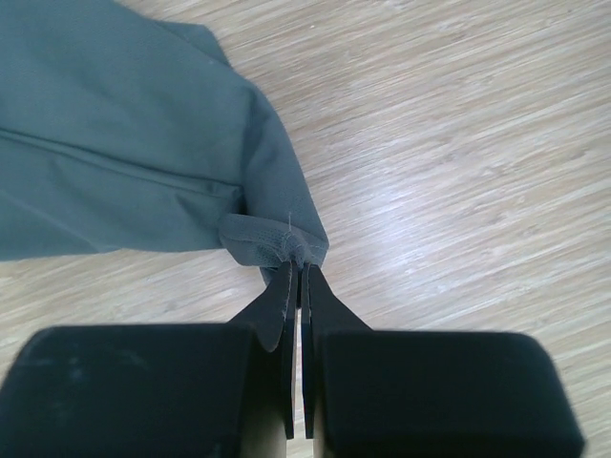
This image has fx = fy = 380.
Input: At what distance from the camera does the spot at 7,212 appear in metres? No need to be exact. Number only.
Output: 0.23
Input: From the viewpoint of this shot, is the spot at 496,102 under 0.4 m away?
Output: Yes
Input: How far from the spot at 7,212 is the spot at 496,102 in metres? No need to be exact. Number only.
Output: 0.32
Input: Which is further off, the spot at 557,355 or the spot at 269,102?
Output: spot at 557,355
